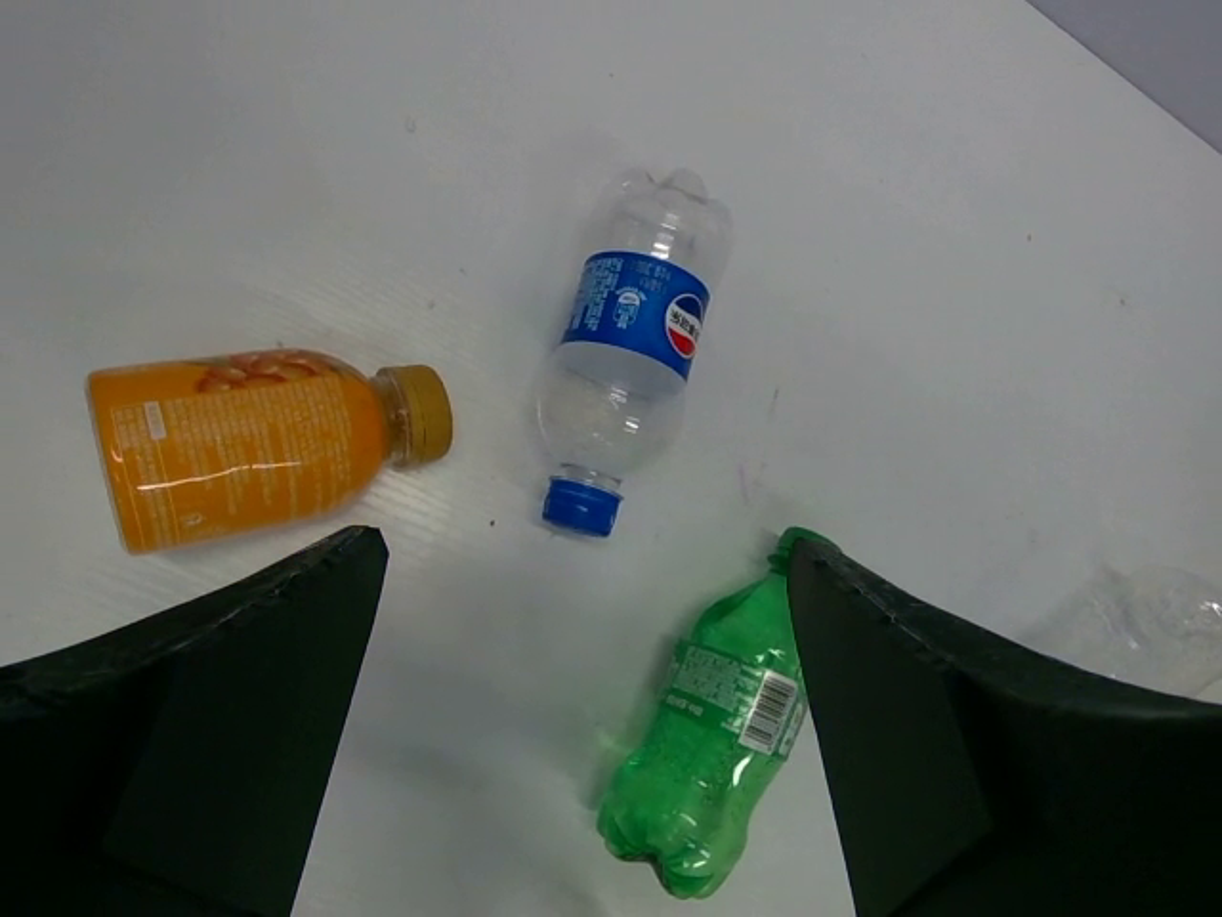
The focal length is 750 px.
**Question:** If the green bottle at <680, 801> tows the orange bottle at <235, 444> behind it, which way is the pair heading in the image, right or left?
[a] right
[b] left
**Answer:** [a]

**Question:** Is this statement false or true: the orange bottle at <235, 444> is not to the left of the green bottle at <680, 801>?
[a] true
[b] false
**Answer:** [b]

